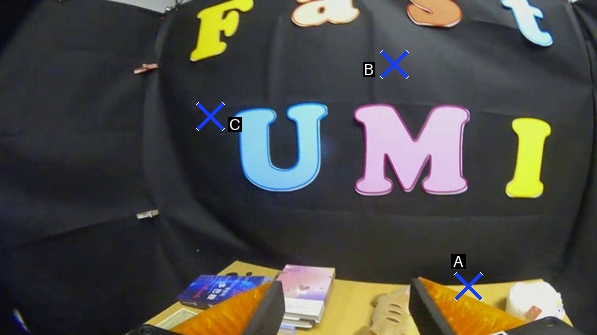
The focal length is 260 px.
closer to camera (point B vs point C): point B
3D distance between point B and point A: 0.833 meters
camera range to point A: 0.590 meters
